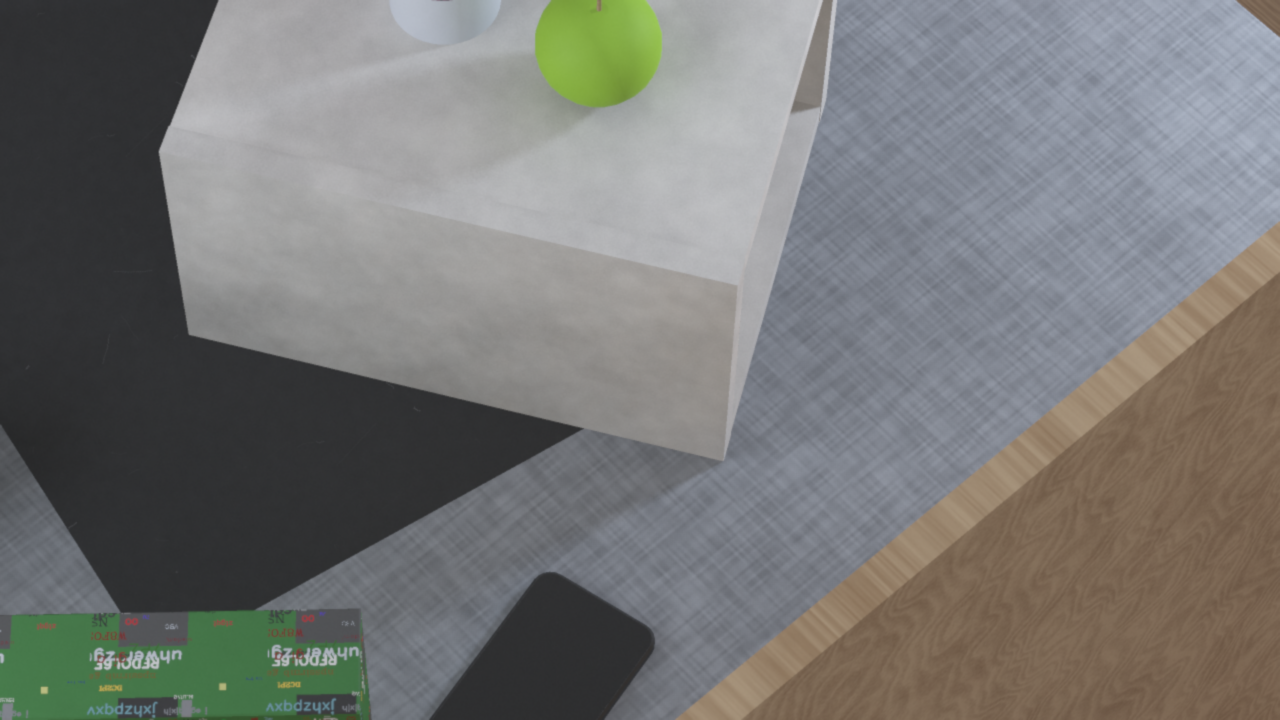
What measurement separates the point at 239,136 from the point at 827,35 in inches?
14.23

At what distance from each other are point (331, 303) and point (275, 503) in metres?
0.116

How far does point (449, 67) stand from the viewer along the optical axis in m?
2.020

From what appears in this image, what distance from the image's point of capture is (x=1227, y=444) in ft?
6.586

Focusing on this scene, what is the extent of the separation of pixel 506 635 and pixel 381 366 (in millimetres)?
178

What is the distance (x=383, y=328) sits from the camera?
6.852ft

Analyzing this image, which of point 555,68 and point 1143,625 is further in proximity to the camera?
point 1143,625

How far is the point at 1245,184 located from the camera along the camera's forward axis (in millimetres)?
2218

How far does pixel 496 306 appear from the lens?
6.681 feet

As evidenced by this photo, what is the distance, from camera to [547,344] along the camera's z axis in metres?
2.057

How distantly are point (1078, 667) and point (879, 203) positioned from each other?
0.977 ft

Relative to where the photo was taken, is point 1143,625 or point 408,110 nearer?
point 408,110

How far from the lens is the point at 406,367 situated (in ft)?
6.954

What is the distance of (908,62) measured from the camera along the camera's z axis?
7.402 ft

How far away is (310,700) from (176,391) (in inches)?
16.88

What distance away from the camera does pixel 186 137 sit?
1.993 m

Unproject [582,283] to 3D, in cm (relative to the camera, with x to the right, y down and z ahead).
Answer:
(-3.0, -4.0, 199.3)

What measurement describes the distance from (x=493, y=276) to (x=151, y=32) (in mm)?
358

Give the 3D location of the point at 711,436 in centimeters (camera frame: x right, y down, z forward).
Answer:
(3.9, 4.2, 209.7)

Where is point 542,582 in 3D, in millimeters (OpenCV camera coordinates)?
(-53, 121, 2069)
